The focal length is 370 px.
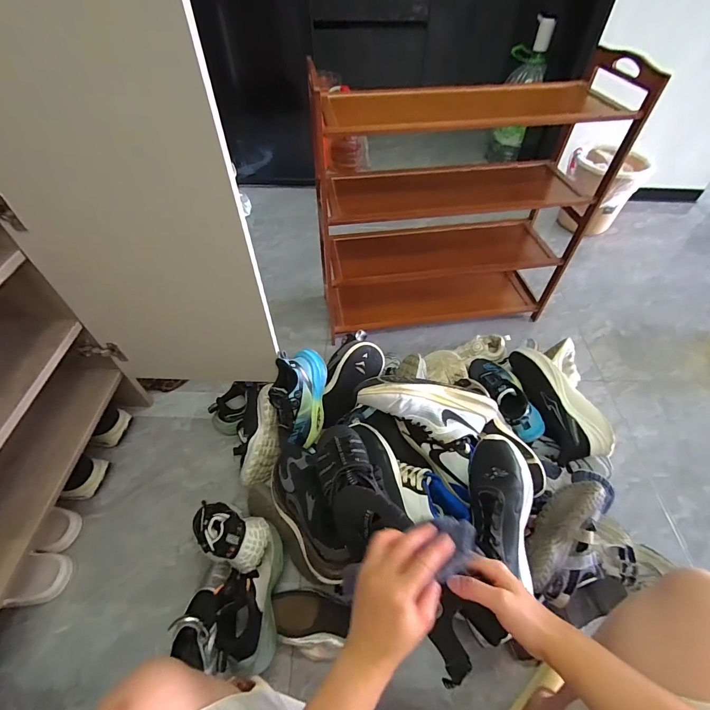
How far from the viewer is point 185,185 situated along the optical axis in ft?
2.34

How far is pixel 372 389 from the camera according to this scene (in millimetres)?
668

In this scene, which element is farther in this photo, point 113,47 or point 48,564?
point 48,564

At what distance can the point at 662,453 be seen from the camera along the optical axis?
904 mm

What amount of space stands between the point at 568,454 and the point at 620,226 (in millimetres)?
1192

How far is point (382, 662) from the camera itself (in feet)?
1.09

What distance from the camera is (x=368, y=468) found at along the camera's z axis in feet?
1.91

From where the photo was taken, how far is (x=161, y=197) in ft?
2.30

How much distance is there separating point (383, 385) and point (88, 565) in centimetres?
68.9

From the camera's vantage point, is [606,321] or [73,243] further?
[606,321]

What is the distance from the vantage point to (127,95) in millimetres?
631

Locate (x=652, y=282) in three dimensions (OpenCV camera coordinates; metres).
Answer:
(0.988, -0.240, 1.229)

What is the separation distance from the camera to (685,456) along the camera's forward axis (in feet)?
2.96

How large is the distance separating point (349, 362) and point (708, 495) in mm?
841

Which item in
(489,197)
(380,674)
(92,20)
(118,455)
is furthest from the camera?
(489,197)

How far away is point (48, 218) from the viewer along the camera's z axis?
58.5 centimetres

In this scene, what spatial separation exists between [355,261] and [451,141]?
3.716 feet

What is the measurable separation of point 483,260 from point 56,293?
42.10 inches

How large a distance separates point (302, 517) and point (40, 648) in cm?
51.2

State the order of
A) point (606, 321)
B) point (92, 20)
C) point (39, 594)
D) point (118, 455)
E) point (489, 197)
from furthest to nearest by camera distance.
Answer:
1. point (606, 321)
2. point (489, 197)
3. point (118, 455)
4. point (39, 594)
5. point (92, 20)

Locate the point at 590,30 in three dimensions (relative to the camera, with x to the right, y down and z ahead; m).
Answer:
(0.773, -1.062, 1.210)

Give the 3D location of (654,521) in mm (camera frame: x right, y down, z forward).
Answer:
(661, 368, 816)
